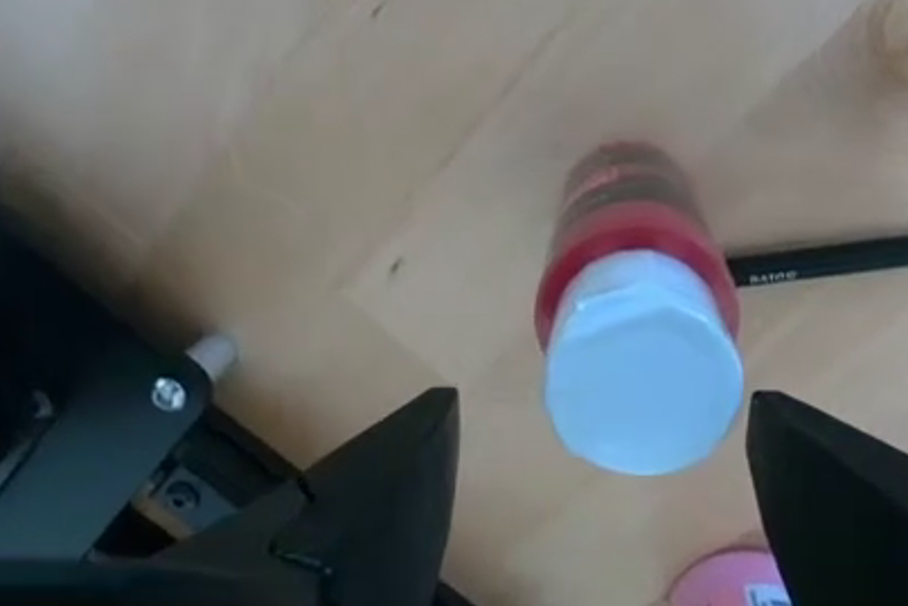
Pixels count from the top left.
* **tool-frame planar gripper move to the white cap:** Right by 0.2 in, then up by 0.5 in.
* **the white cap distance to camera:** 3.8 in.
